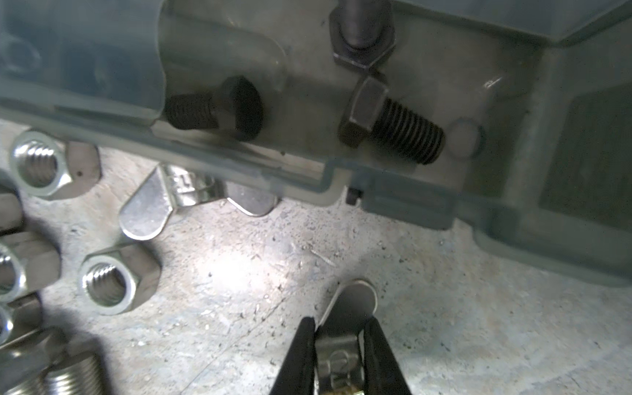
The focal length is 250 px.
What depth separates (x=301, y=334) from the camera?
3.22 inches

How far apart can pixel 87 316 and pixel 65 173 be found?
6.3 cm

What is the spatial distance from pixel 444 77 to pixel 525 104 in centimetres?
3.1

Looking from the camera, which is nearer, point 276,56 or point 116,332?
point 276,56

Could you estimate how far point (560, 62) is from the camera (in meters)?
0.08

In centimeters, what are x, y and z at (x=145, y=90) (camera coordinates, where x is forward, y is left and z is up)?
(9.2, 6.0, 3.5)

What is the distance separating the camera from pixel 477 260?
0.09 meters

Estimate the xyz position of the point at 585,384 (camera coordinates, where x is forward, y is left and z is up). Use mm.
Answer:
(94, -112, -73)

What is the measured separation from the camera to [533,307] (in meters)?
0.09

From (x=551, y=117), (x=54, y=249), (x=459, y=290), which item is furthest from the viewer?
(x=54, y=249)

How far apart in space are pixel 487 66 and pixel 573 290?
0.09 m

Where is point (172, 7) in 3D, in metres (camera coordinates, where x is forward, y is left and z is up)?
(0.096, 0.054, 0.067)

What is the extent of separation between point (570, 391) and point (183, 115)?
0.602 feet

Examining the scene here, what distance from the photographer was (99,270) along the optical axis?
10.7 cm

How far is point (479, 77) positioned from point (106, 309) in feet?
0.54

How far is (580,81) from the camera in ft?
0.22

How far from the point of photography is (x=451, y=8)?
7.9 centimetres

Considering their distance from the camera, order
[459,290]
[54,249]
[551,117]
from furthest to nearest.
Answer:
[54,249] > [459,290] > [551,117]

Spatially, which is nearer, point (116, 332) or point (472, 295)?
point (472, 295)

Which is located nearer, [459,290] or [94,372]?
[459,290]

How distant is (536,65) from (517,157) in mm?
31

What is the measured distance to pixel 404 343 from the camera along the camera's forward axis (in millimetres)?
103

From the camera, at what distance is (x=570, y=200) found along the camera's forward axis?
0.06 m
